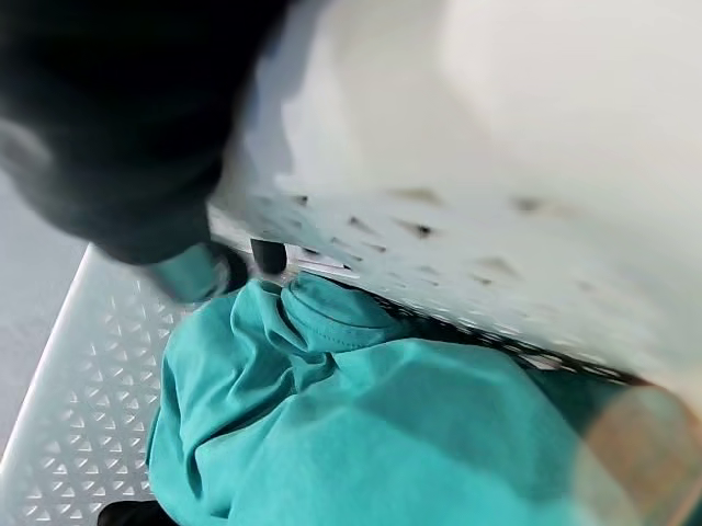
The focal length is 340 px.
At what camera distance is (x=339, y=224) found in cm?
7.8

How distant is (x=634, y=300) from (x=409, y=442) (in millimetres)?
61

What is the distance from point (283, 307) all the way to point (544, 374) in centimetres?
8.9

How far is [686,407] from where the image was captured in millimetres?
81

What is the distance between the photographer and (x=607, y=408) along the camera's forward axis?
0.291ft

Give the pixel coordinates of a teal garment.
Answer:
(362, 416)

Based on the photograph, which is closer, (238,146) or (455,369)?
(238,146)

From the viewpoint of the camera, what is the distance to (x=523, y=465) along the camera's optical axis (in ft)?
0.278

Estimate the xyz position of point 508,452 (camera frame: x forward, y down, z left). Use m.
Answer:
(0.087, 0.044, -0.044)

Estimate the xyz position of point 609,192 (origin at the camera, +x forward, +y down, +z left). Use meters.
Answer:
(0.029, -0.007, -0.023)

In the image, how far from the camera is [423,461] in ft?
0.295

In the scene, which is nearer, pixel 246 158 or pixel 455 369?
pixel 246 158

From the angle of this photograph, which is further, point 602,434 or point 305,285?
point 305,285

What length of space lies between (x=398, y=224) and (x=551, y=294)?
0.032m

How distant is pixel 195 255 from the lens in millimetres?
112

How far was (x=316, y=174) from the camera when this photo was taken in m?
0.065

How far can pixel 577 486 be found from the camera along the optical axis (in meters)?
0.081
